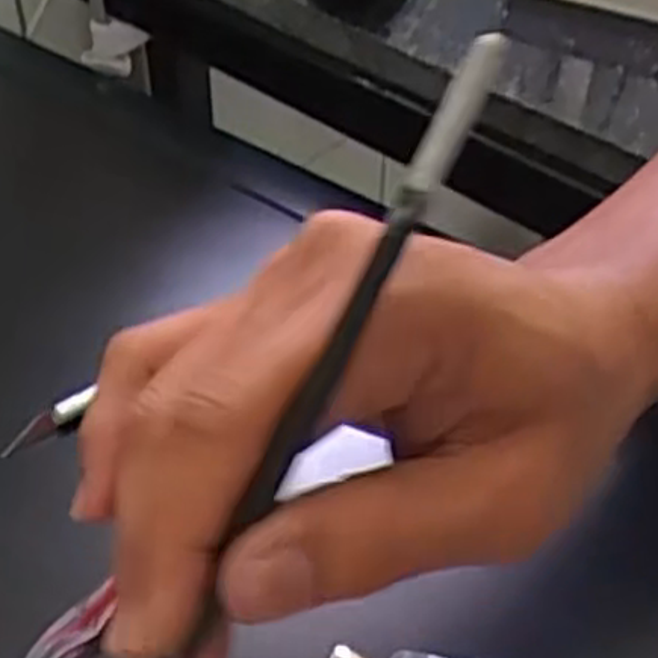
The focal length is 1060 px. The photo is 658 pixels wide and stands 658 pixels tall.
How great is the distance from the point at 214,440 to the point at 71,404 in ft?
0.715

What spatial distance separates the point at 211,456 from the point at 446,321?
0.179ft

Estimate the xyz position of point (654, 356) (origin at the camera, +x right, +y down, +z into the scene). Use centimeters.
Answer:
(8.2, 0.7, 27.3)

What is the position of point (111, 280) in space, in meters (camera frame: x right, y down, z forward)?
(-0.129, -0.028, 0.626)

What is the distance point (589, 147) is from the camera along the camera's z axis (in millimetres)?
440

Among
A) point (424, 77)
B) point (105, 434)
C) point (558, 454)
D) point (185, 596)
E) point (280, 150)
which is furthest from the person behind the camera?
point (280, 150)

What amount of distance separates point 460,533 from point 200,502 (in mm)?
56

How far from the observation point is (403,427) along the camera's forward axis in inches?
9.12

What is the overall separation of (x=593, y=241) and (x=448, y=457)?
0.335 feet

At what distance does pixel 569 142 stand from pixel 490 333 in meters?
0.244

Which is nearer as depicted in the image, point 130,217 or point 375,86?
point 375,86

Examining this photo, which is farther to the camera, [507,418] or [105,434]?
[105,434]

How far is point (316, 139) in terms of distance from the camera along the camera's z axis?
1.721ft

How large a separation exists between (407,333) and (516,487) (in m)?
0.042

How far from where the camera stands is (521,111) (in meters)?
0.448

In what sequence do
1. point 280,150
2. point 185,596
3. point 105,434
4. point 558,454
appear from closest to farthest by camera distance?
point 185,596 → point 558,454 → point 105,434 → point 280,150

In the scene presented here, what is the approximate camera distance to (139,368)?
0.873 feet

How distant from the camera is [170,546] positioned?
0.202 meters

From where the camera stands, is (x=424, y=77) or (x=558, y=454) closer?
(x=558, y=454)

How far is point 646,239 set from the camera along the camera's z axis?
29.7 centimetres

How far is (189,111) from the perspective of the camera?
0.564 m

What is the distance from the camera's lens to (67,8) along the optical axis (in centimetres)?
61.4

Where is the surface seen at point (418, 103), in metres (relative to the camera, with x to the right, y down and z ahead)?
(0.039, -0.100, 0.478)
